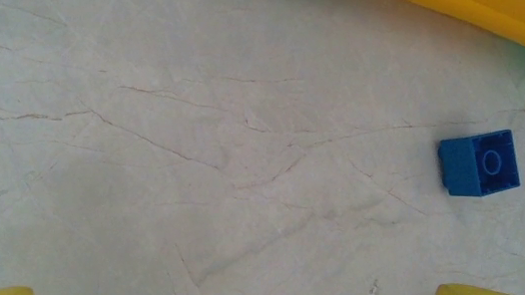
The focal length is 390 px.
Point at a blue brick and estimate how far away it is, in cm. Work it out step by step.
Position in the image: (479, 162)
Edge pixels: (473, 135), (483, 195)
Apparent span = sqrt((483 - 473)^2 + (195 - 135)^2) = 61 px
Real span: about 3.2 cm
Distance = focal length * real span / apparent span = 390 * 3.2 / 61 = 20.5 cm
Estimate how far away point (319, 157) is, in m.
0.20
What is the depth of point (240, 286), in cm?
17.8
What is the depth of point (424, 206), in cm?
21.8
